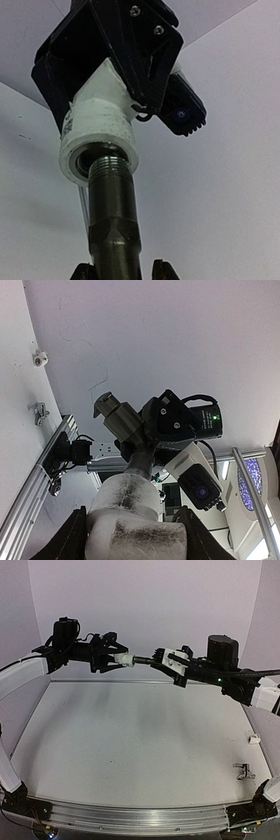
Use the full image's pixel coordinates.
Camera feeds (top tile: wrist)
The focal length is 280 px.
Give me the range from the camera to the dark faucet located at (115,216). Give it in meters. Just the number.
0.095
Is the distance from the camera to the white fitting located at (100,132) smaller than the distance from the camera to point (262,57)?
Yes
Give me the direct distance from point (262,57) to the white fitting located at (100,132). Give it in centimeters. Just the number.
65.2
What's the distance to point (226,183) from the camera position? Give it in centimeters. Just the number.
57.9
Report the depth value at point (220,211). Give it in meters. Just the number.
0.564
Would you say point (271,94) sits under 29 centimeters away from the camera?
No
